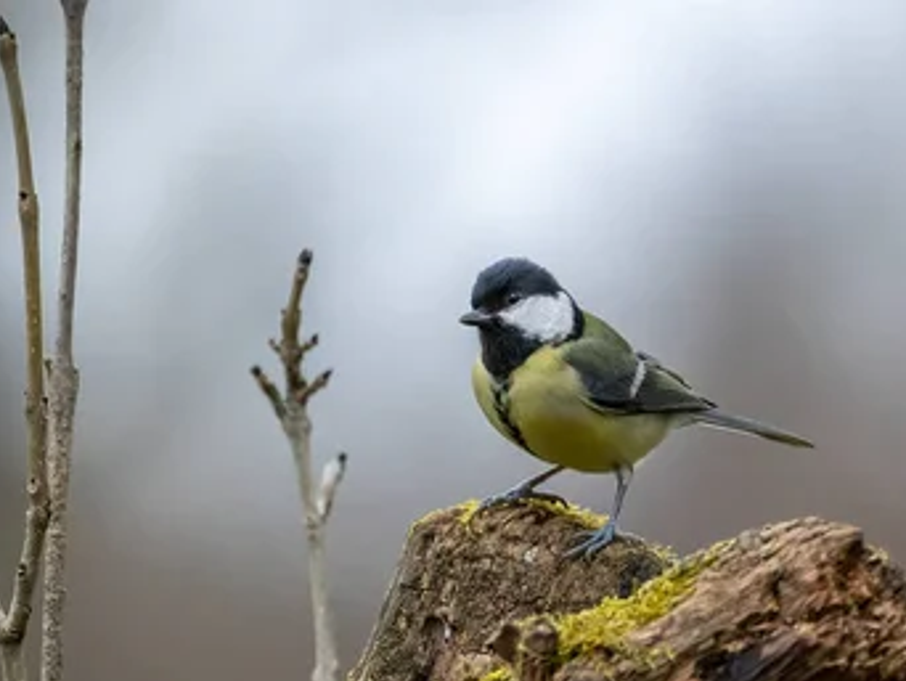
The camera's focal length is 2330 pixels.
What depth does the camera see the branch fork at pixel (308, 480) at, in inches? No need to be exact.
33 inches or so.
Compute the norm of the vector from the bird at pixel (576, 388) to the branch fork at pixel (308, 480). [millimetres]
~166 millimetres
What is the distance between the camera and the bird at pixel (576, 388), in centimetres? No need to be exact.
Maybe 96 centimetres.
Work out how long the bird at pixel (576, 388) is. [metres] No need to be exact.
Roughly 0.16 metres.
